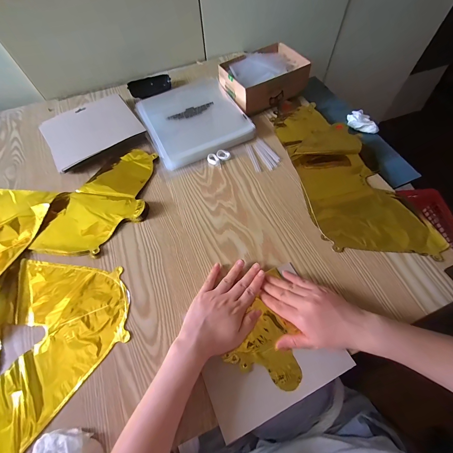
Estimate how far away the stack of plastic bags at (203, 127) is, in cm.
53.9
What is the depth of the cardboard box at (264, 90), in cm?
56.5
